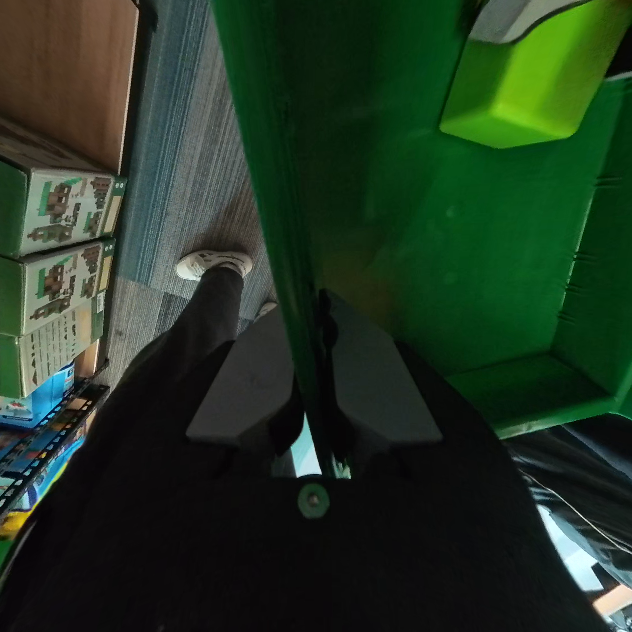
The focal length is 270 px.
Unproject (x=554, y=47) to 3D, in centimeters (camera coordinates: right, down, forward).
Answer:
(8.5, -9.6, 9.5)

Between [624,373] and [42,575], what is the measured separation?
1.422 feet

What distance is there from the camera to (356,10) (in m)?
0.113

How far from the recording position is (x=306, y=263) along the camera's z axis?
5.93 inches

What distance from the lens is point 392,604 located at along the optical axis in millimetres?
39

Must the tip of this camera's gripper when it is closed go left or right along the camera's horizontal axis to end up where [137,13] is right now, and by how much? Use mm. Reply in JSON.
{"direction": "left", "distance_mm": 440}

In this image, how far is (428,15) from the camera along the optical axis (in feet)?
0.382

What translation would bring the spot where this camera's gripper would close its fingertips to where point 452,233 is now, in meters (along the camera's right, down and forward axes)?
(0.083, -0.035, 0.008)

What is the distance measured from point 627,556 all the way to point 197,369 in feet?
4.356

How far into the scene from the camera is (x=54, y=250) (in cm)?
63.8

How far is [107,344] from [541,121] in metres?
1.385

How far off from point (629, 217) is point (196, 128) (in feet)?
3.414

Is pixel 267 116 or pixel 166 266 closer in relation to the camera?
pixel 267 116

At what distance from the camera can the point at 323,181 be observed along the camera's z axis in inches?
5.44

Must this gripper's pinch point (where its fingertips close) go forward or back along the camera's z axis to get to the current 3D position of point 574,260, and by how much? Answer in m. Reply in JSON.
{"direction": "forward", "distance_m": 0.027}

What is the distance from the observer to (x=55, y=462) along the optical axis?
0.951 meters

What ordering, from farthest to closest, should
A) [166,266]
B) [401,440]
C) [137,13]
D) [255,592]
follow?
[166,266]
[137,13]
[401,440]
[255,592]

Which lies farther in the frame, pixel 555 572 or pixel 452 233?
pixel 452 233

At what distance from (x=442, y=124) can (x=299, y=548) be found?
0.553 ft

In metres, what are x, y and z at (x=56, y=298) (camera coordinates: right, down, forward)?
(-0.668, -0.046, 0.683)

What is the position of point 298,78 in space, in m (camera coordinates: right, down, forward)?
(-0.008, -0.107, 0.119)

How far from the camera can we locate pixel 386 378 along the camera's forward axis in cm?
8.0

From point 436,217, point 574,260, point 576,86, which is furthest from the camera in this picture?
point 574,260

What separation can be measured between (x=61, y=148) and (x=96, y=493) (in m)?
0.978

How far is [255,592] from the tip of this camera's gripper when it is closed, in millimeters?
126

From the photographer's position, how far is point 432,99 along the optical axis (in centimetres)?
13.0

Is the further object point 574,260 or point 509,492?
point 574,260
